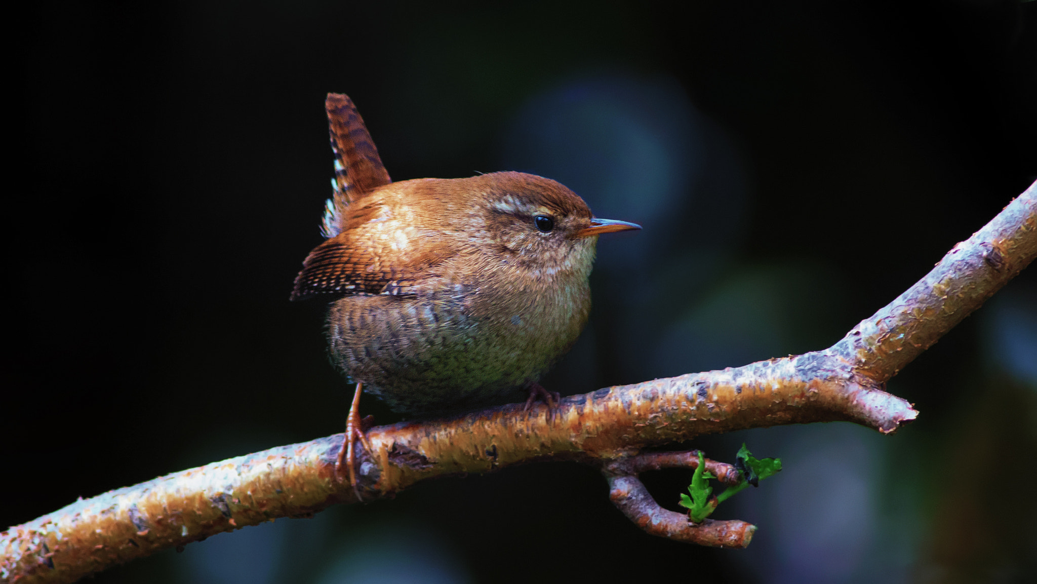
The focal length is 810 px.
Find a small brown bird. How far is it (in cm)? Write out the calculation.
Pixel: (447, 280)
Edge pixels: (319, 246), (584, 320)
Size in pixels = √((584 − 319)² + (320 − 246)²) = 275 px
Physical size ≈ 6.4 cm
Depth = focal length × physical size ÷ size in pixels = 810 × 6.4 ÷ 275 = 18.9 cm
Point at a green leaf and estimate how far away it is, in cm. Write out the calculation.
Pixel: (699, 494)
Edge pixels: (697, 522), (701, 452)
Size in pixels = √((701 − 697)² + (522 − 452)²) = 70 px
Physical size ≈ 1.3 cm
Depth = focal length × physical size ÷ size in pixels = 810 × 1.3 ÷ 70 = 15.0 cm
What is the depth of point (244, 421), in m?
0.240
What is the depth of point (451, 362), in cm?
17.6
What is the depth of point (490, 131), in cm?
23.0
